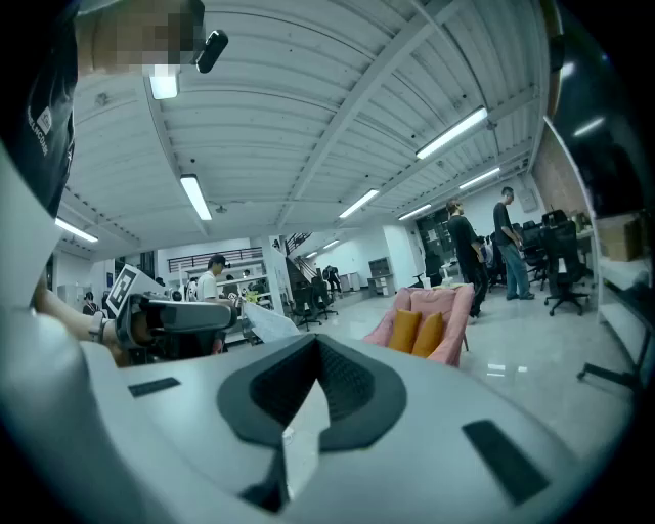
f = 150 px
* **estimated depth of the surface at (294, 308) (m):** 3.442
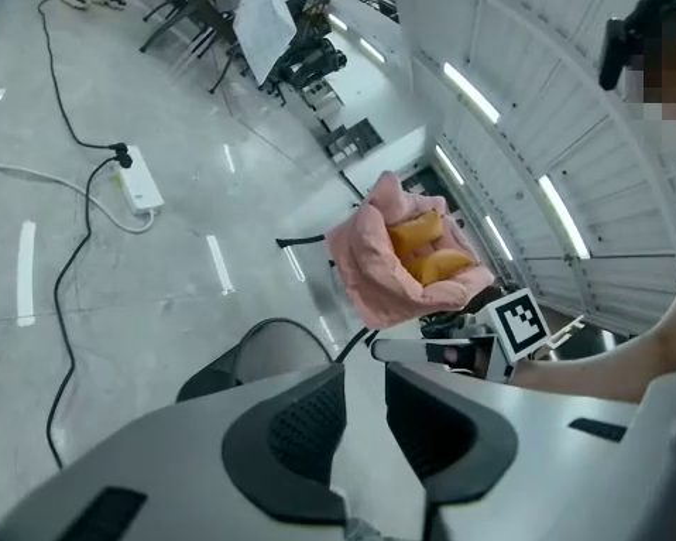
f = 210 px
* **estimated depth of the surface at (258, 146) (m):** 1.355
